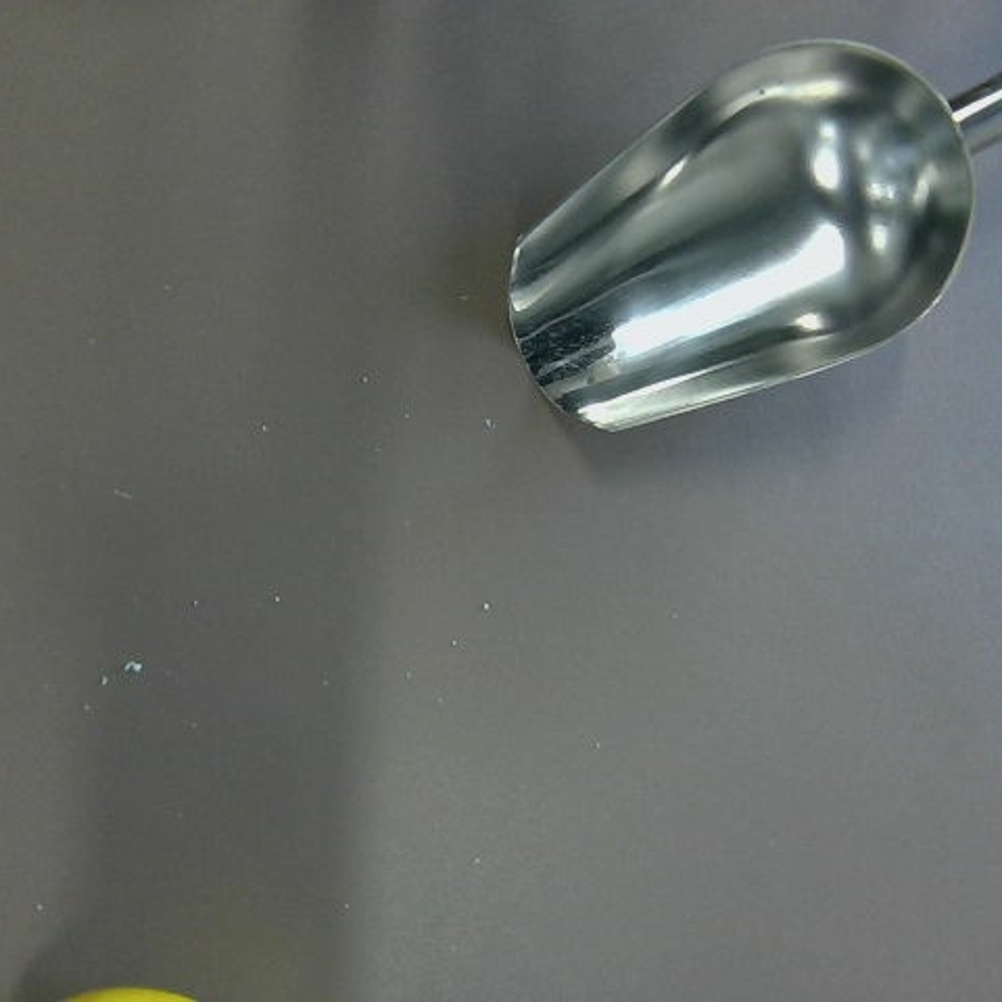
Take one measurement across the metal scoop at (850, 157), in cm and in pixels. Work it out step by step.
Real size: about 8.9 cm
Endpoints: (776, 52), (944, 289)
Size in the image = sqrt((944 - 776)^2 + (289 - 52)^2) = 291 px
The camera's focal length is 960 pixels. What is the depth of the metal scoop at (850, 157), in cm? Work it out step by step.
Distance = focal length * real size / size in the image = 960 * 8.9 / 291 = 29.4 cm
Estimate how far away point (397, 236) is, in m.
0.329
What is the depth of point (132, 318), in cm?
32.4
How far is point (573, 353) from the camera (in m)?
0.322
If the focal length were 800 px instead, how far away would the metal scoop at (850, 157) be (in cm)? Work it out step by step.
Distance = focal length * real size / size in the image = 800 * 8.9 / 291 = 24.5 cm
